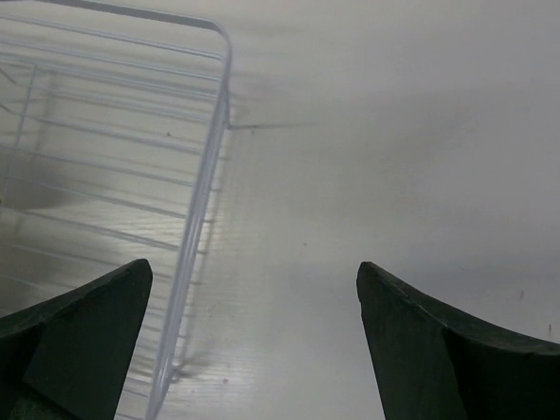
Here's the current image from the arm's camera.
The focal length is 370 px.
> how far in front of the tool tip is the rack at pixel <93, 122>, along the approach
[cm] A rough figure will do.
Around 22 centimeters
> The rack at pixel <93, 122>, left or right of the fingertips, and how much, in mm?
164 millimeters left
